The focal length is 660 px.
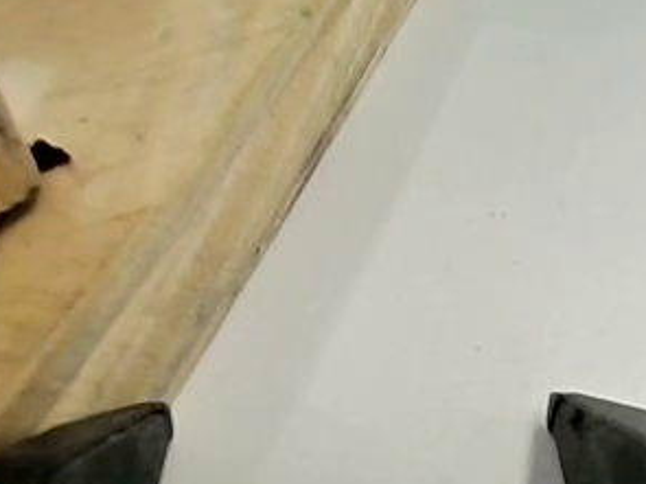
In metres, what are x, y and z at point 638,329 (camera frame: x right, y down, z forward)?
(0.054, 0.015, 0.108)

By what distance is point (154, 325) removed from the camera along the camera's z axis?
0.104m

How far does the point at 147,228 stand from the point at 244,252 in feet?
0.088

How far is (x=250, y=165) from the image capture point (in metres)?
0.122

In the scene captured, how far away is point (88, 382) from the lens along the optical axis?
0.093 m

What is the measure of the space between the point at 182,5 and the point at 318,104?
31mm

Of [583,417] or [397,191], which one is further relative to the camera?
[397,191]

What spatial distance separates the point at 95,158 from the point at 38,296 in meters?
0.028

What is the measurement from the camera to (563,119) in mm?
147

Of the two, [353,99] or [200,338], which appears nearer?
[200,338]

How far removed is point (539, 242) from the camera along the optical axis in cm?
12.4

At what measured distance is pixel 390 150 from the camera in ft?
0.486

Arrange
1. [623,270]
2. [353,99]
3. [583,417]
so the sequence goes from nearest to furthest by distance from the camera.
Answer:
[583,417] < [623,270] < [353,99]

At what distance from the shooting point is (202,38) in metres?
0.132

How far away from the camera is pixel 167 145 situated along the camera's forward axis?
0.367ft

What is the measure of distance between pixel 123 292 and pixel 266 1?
0.230 ft

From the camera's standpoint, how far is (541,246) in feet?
0.404

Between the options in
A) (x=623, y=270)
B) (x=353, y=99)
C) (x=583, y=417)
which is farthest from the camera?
(x=353, y=99)

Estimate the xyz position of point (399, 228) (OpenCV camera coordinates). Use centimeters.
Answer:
(1.5, -0.2, 13.1)

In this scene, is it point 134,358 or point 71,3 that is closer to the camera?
point 134,358

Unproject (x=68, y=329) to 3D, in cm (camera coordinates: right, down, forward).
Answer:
(-3.3, 1.2, 8.9)

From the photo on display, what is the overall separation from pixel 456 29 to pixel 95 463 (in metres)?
0.141
